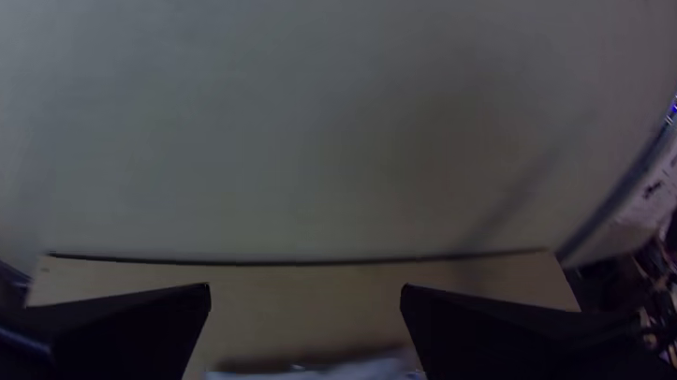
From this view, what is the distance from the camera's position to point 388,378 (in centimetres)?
41.8

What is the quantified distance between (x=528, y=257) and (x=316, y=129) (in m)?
0.706

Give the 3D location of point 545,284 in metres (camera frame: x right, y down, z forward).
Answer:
(0.552, 0.234, 0.699)

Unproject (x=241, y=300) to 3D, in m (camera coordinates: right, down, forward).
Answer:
(-0.147, 0.170, 0.460)

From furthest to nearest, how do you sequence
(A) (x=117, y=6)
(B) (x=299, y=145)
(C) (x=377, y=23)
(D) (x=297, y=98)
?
(B) (x=299, y=145) > (D) (x=297, y=98) > (C) (x=377, y=23) > (A) (x=117, y=6)

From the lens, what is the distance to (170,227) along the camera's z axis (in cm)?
42.7

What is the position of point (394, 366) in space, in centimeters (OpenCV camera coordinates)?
(9.2, 26.7, 43.8)

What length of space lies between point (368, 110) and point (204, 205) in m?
0.247

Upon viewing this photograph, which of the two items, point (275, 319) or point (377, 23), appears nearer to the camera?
point (377, 23)

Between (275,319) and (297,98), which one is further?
(275,319)

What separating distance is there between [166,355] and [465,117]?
0.426 metres

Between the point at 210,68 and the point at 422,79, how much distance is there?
23.1cm

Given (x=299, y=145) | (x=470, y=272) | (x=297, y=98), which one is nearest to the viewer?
(x=297, y=98)

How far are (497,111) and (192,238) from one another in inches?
19.09

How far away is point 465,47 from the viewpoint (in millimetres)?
328

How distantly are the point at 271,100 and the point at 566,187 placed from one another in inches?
25.55

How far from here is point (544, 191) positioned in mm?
582

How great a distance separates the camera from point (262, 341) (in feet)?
1.391

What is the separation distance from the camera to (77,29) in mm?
202

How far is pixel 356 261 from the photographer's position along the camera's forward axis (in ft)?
1.934

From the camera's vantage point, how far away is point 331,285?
1.736 feet

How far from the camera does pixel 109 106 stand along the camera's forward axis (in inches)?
10.75
